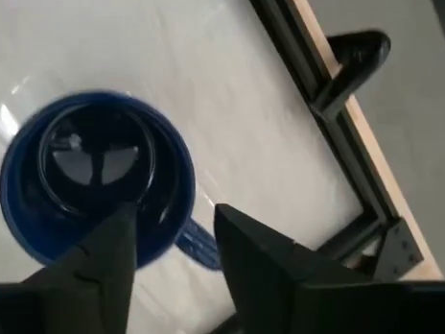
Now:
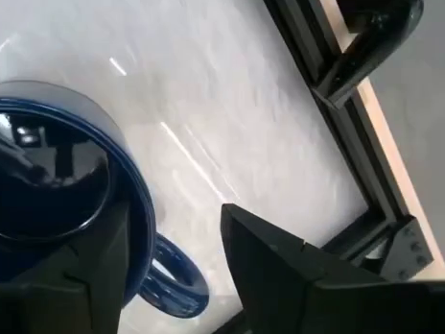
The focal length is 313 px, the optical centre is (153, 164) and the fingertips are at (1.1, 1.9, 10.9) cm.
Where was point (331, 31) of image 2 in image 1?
[322, 61]
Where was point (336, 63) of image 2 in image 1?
[327, 86]
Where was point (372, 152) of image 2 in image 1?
[363, 161]
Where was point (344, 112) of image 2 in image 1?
[336, 125]
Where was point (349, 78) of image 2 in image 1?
[337, 97]
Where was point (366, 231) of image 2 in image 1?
[359, 231]
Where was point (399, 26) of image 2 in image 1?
[373, 60]
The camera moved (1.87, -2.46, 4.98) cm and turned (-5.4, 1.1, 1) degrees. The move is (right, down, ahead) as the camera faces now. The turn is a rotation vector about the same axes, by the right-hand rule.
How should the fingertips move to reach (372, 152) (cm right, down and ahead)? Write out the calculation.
Same point in image 1: (363, 161)
Lens distortion: small
With the camera's turn undone = (363, 161) rotated by (5.4, -1.1, -1) degrees = (355, 128)
Parallax in y = 128 - 152 = -24 px
Pixels from centre = 128 - 164 = -36 px
Depth = (focal length * move down - pixels from centre * move ahead) / parallax = (313 * (-2.46) - (-36) * 4.98) / (-24) = (-769.98 - (-179.28)) / (-24) = -590.7 / (-24) = 24.6 cm
Right of the camera: about 17.4 cm
Down from the camera: about -1.0 cm
From the fingertips = (right, down, depth) - fingertips = (17.4, -1.0, 24.6) - (1.1, 1.9, 10.9) = (16.3, -2.9, 13.7) cm
Would closing now pinch that exact spot? no
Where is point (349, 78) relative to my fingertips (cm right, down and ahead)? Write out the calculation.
Same point in image 1: (337, 97)
Lens distortion: small
With the camera's turn undone = (337, 97) rotated by (5.4, -1.1, -1) degrees = (332, 63)
Parallax in x = 332 - 349 = -17 px
Pixels from centre = 332 - 153 = 179 px
Depth = (focal length * move right - pixels from centre * move ahead) / parallax = (313 * 1.87 - 179 * 4.98) / (-17) = (585.31 - 891.42) / (-17) = -306.11 / (-17) = 18.0 cm
Right of the camera = (x - centre x) * depth / focal length = (349 - 153) * 18.0 / 313 = 11.3 cm
Down from the camera = (y - centre y) * depth / focal length = (78 - 164) * 18.0 / 313 = -4.9 cm
From the fingertips = (right, down, depth) - fingertips = (11.3, -4.9, 18.0) - (1.1, 1.9, 10.9) = (10.2, -6.8, 7.1) cm
Would closing now pinch that exact spot? no
